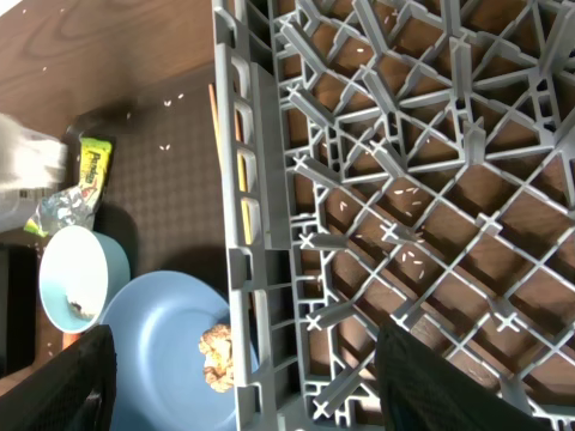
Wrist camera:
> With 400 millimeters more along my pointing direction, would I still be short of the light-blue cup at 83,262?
No
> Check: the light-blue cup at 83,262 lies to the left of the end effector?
Yes
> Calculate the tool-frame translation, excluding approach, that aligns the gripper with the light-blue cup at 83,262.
203 millimeters to the left / 178 millimeters down
